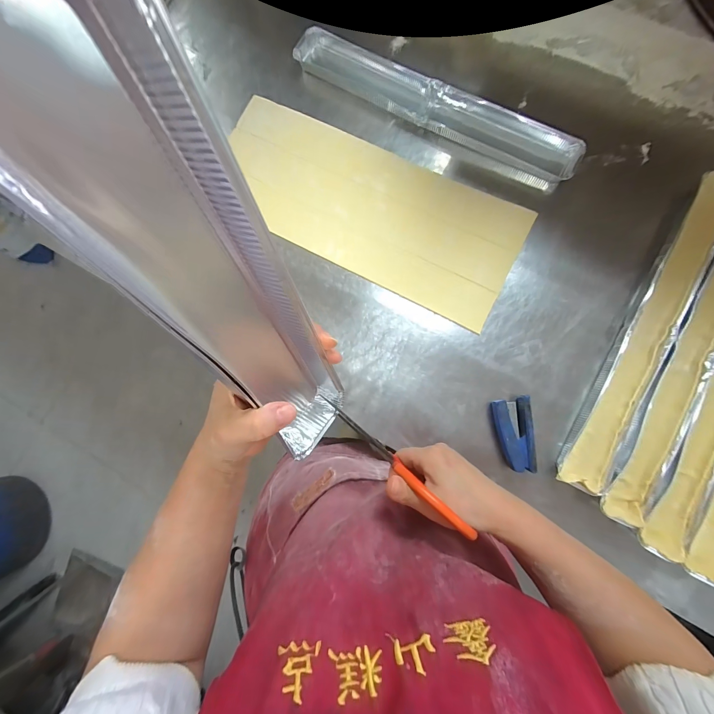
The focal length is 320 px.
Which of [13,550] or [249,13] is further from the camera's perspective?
[13,550]

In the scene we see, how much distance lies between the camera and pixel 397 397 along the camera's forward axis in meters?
0.554

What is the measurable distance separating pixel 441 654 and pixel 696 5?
3.061ft

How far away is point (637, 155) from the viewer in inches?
22.42

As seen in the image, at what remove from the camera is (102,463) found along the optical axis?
152.4 cm

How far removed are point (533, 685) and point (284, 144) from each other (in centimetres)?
76.2

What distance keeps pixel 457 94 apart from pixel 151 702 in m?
0.862

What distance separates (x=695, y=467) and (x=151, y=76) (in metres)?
0.768

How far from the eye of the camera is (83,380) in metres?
1.510

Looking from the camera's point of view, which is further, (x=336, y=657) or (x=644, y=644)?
(x=644, y=644)

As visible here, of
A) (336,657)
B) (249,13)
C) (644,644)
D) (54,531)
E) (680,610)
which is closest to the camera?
(336,657)

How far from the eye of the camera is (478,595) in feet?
0.778

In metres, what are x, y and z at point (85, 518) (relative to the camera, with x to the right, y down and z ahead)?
(-1.230, 0.730, 1.448)

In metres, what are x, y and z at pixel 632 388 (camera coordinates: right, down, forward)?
(0.447, 0.051, 0.518)

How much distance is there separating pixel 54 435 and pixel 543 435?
6.312ft

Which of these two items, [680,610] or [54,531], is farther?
[54,531]

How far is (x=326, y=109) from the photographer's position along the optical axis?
632 millimetres

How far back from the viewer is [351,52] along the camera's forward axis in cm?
62.5

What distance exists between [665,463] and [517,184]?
525mm

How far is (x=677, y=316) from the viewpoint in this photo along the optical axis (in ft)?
1.681

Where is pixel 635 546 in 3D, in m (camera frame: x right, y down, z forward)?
(0.430, 0.292, 0.493)

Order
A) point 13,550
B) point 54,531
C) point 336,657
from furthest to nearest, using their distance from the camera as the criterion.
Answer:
point 54,531 > point 13,550 > point 336,657

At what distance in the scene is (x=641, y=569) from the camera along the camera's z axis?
49.1cm
